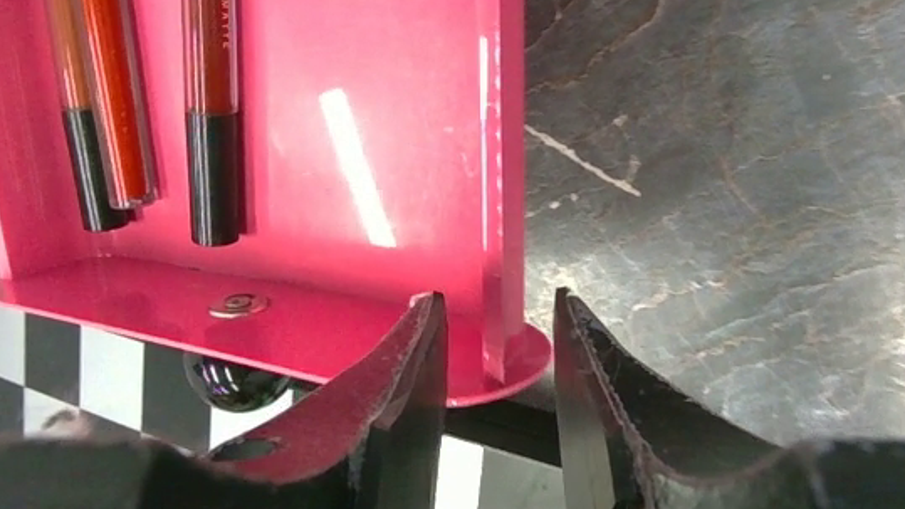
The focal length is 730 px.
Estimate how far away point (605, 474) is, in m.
0.071
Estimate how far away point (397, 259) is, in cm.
18.6
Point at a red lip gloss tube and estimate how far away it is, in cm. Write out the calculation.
Pixel: (103, 29)
Edges: (77, 23), (130, 15)
Size in the image = sqrt((130 - 77)**2 + (23 - 15)**2) = 54 px
Real size ~ 1.5 cm
Distance from the camera = focal length * real size / size in the image = 730 * 1.5 / 54 = 20.3 cm
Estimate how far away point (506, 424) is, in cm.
22.6
